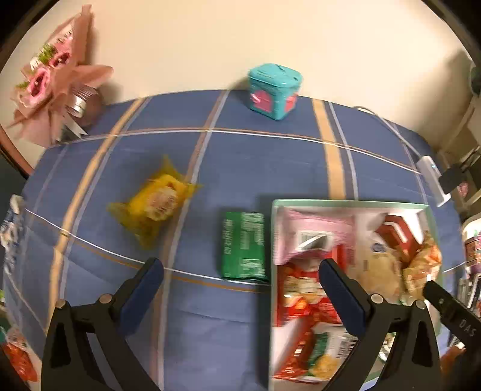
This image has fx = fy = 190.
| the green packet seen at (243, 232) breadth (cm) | 4.2 |
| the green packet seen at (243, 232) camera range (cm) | 19.2 |
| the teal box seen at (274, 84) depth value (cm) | 24.2 |
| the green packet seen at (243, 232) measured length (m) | 0.070 |
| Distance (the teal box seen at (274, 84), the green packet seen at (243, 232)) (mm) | 230 |
